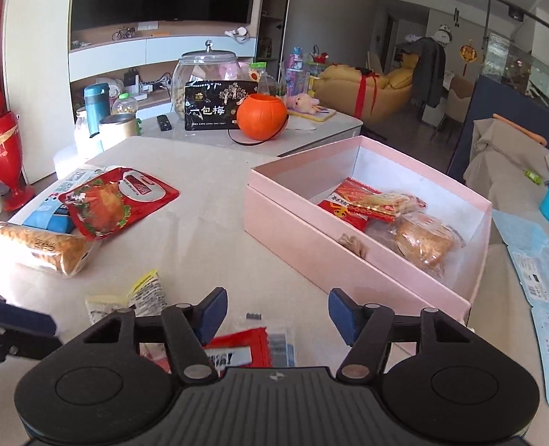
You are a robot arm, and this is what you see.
(1) How far off is the long pink box @ (345,254) from whoever took this picture? Roughly is fine. Reply in plain English.
Solution: 7 inches from the camera.
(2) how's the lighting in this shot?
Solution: it's bright enough to see everything on the table clearly.
(3) Along the viewing direction, how far away is the point @ (215,107)? Roughly is fine. Reply in plain English.
Solution: 31 inches or so.
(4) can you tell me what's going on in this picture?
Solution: a black gripper is over a table scattered with packaged food, with a pink box holding a few wrapped items and a lounge-like room in the background.
(5) What's the depth to pixel (66,225)? Roughly is fine. Reply in plain English.
Solution: 9 inches from the camera.
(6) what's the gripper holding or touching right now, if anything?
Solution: nothing that i can clearly see
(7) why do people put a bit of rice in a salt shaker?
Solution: the rice soaks up moisture so the salt doesn't clump.
